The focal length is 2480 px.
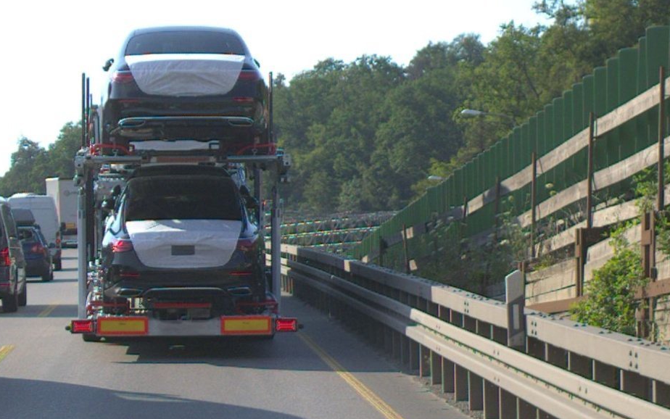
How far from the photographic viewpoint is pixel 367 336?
32088 millimetres

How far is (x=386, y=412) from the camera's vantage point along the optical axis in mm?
20558

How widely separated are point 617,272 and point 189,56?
9.42 meters

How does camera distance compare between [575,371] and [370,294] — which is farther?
[370,294]

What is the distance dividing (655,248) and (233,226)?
940 cm

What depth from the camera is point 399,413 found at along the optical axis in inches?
799

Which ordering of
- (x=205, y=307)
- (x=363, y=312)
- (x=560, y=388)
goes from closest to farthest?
(x=560, y=388) → (x=205, y=307) → (x=363, y=312)

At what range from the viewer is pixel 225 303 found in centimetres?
2868

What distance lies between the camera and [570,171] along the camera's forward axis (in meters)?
25.6

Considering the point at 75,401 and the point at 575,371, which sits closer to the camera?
the point at 575,371

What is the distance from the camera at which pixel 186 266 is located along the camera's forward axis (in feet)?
88.5

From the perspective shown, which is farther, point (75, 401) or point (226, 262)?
point (226, 262)

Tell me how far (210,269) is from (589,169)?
4632mm

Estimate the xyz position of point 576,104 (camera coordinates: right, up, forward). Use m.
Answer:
(2.42, 1.05, 25.11)

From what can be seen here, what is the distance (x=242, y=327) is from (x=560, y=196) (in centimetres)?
373

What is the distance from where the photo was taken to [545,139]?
27813 mm

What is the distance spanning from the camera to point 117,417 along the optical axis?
65.3 feet

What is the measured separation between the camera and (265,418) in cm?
1993

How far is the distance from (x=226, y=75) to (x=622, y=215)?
23.6ft

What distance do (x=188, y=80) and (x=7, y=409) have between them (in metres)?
7.11

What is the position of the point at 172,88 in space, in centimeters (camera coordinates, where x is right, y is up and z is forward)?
(-176, 130, 2695)

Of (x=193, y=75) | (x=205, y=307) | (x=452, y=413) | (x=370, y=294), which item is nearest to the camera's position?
(x=452, y=413)

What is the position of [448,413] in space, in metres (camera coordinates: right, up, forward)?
(0.93, -1.66, 20.40)
